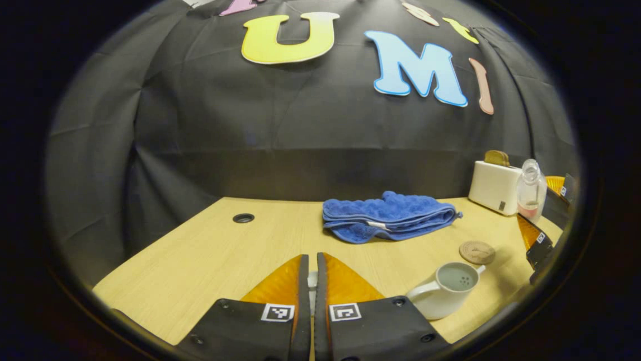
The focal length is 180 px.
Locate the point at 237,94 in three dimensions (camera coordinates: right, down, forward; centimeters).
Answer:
(-25.0, -30.1, 44.9)

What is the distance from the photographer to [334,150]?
0.501 meters

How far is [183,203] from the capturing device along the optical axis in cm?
52.5

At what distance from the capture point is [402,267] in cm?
24.6

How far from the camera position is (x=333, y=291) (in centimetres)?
8.4

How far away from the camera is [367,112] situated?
472 millimetres

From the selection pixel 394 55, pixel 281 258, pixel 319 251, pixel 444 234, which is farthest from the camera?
pixel 394 55

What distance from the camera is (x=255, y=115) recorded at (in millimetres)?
471

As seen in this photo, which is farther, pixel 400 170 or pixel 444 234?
pixel 400 170

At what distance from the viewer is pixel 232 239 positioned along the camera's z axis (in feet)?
1.048

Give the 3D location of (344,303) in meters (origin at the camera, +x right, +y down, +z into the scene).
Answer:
(0.014, 0.072, 0.072)

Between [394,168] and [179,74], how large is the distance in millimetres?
854

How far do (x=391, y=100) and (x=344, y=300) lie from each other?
0.556m

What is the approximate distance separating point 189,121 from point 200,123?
5.4 cm

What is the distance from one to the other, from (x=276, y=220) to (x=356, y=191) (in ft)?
0.838

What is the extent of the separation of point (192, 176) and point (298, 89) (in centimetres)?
49.0

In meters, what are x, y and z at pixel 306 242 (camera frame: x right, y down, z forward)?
(-0.026, 0.140, 0.336)

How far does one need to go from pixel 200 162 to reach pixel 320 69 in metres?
0.515

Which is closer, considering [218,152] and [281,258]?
[281,258]

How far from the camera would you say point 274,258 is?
0.904 feet

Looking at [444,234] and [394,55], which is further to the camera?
[394,55]

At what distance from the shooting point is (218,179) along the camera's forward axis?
531 millimetres

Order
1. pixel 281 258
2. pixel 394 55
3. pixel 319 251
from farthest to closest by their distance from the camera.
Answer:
pixel 394 55
pixel 319 251
pixel 281 258
